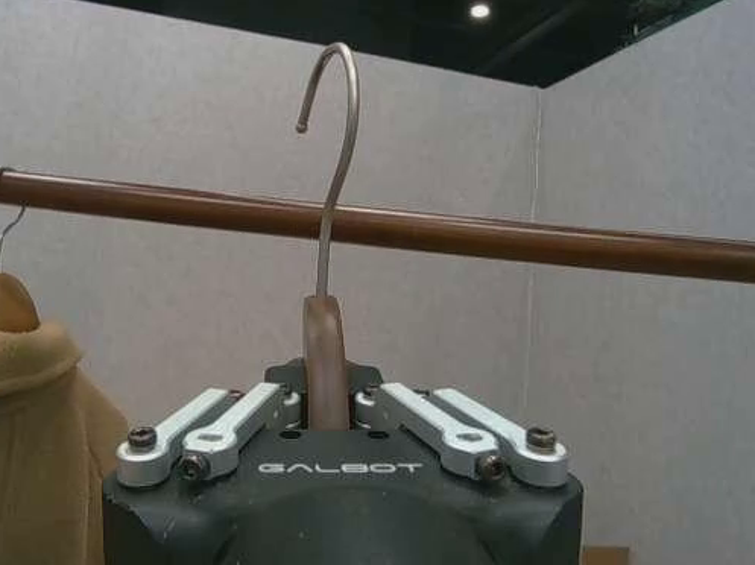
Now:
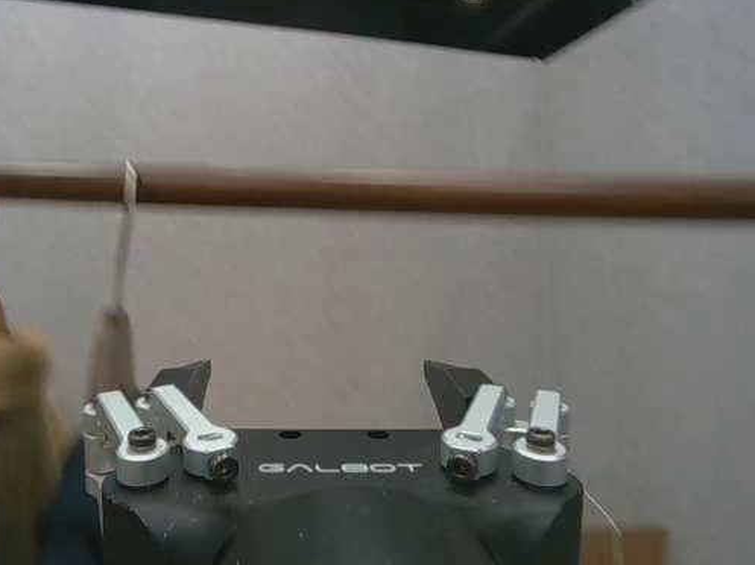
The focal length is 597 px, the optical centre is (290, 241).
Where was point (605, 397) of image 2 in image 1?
[580, 421]
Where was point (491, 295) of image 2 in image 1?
[477, 314]
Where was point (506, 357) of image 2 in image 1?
[487, 376]
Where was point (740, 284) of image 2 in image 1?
[715, 321]
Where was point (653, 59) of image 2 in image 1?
[648, 97]
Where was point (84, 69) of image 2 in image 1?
[93, 65]
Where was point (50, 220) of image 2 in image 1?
[50, 212]
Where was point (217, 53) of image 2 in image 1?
[225, 59]
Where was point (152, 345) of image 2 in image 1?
[142, 341]
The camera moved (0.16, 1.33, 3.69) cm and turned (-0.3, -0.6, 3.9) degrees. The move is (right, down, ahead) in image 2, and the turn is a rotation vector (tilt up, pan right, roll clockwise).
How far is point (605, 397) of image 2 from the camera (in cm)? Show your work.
In image 1: (580, 421)
Lens distortion: small
Without the rotation = (580, 421) rotated by (0.3, 0.6, -3.9) degrees = (599, 398)
Disparity in x = 599 - 605 = -6 px, too small to triangulate
Depth by eye: about 174.5 cm
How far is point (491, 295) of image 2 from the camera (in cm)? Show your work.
In image 1: (477, 314)
Lens distortion: small
Without the rotation = (477, 314) rotated by (0.3, 0.6, -3.9) degrees = (488, 298)
Disparity in x = 488 - 491 = -3 px, too small to triangulate
Depth by eye: about 203.2 cm
